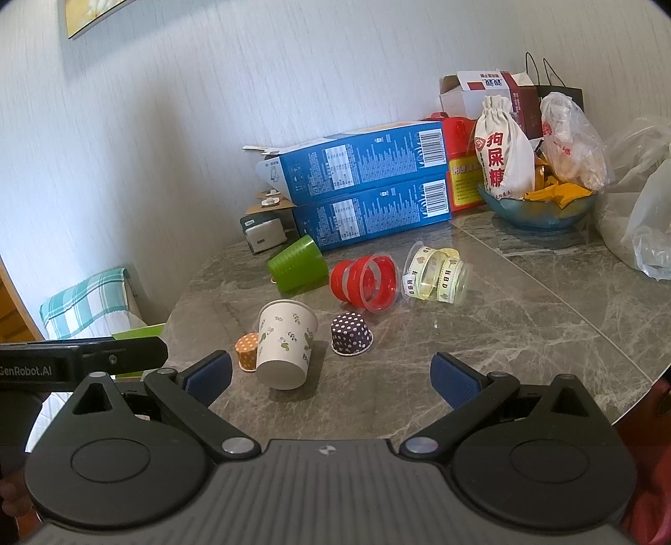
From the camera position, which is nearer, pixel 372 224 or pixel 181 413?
pixel 181 413

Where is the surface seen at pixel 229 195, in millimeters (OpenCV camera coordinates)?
(-280, -230, 795)

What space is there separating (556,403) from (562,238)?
50.6 cm

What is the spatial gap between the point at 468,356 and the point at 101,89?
1.058 metres

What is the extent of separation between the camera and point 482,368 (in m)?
0.277

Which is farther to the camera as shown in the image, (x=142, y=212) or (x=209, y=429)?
(x=142, y=212)

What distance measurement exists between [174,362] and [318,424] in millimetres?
264

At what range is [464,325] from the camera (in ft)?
1.112

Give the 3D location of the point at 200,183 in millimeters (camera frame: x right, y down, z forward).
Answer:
(-359, -263, 767)

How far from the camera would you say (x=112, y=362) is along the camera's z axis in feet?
0.705

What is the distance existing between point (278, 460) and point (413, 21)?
3.241 feet

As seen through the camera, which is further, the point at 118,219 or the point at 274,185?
the point at 118,219

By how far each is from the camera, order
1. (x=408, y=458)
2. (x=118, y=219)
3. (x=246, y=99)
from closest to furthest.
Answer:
(x=408, y=458) → (x=246, y=99) → (x=118, y=219)

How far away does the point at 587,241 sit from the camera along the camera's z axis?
399mm

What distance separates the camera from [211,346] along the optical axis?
17.01 inches

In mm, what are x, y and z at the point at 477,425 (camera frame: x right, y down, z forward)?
(34, 34, 63)

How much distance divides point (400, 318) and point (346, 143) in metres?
0.331

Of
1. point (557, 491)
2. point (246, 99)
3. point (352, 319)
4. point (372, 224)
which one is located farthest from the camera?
point (246, 99)

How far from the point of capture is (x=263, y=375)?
0.306 m

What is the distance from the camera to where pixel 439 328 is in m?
0.347

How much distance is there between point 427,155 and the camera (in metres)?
0.548

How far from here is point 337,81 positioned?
2.298ft

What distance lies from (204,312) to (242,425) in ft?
0.953
